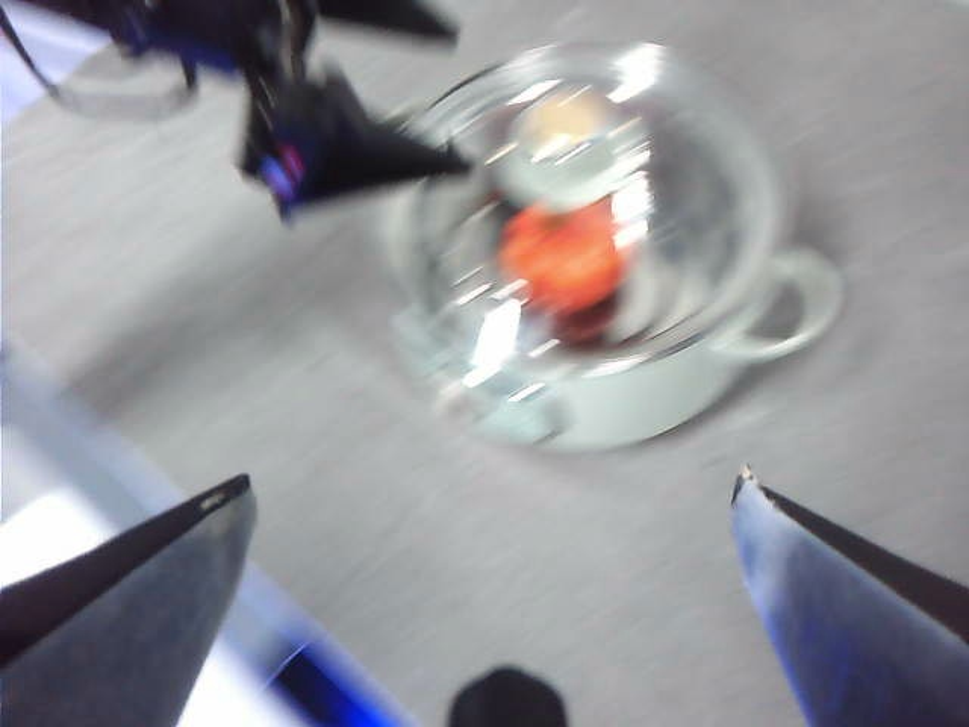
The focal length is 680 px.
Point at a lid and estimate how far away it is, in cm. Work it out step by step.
Location: (610, 226)
Endpoints: (401, 223), (778, 193)
Span in the image = √((778 − 401)² + (223 − 193)²) = 378 px
Real span ≈ 22.6 cm
Distance = focal length × real span / span in the image = 680 × 22.6 / 378 = 40.7 cm
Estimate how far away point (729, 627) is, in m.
0.41
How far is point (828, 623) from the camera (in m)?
0.10
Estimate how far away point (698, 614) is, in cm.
41.9
